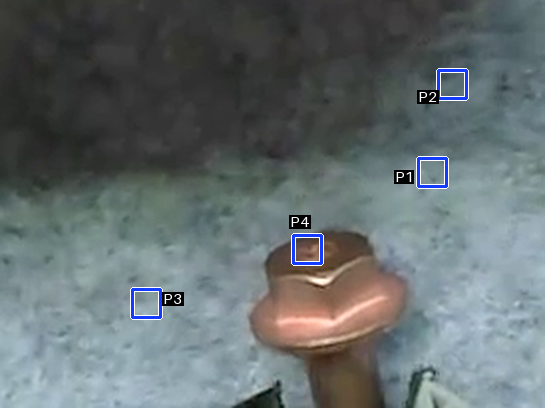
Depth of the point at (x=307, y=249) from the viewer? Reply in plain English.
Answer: About 11.1 centimeters.
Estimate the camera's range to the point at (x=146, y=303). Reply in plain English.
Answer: The point at (x=146, y=303) sits about 12.6 centimeters away.
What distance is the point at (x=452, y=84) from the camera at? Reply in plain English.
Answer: 12.1 centimeters.
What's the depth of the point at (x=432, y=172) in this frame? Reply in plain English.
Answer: 12.3 centimeters, roughly.
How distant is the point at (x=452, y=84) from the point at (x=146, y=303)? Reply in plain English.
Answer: It's about 5.2 centimeters.
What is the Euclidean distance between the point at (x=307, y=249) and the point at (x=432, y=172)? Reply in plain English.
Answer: Close to 2.4 centimeters.
